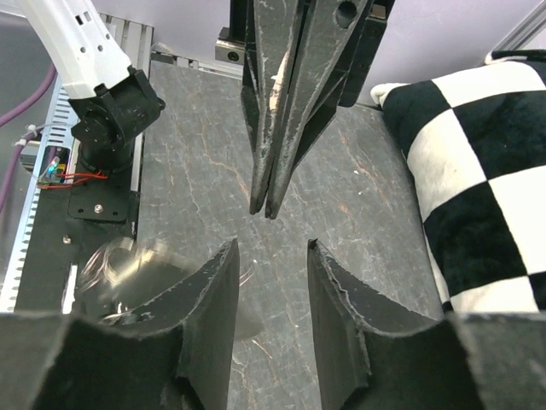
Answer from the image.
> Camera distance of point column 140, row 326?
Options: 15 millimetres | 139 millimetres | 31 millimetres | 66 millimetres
66 millimetres
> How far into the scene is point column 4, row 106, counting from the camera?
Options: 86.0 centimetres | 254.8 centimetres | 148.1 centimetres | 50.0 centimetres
50.0 centimetres
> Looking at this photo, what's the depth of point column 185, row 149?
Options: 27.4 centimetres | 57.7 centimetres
57.7 centimetres
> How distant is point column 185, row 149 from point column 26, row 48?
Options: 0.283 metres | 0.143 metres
0.283 metres
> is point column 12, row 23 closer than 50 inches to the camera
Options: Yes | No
Yes
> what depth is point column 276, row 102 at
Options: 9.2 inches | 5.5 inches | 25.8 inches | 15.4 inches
5.5 inches
